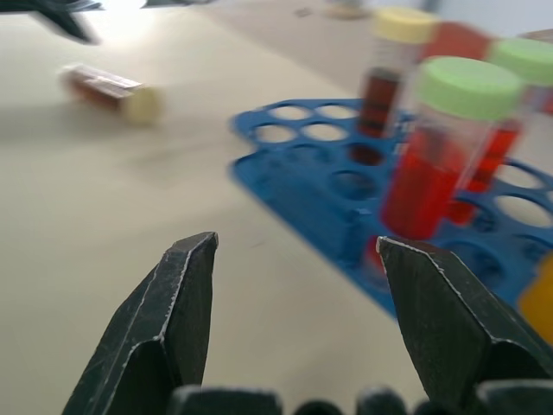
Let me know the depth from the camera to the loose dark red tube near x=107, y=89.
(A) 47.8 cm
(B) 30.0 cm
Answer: (B)
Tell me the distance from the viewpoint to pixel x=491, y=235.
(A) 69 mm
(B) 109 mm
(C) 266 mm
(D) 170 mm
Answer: (D)
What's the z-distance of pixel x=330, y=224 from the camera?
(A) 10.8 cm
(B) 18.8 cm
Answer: (B)
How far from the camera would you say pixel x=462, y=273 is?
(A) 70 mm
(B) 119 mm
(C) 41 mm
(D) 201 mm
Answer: (A)
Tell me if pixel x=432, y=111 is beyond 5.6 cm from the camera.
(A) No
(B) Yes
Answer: (B)
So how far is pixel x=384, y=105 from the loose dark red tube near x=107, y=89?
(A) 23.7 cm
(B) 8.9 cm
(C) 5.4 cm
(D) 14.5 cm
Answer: (A)
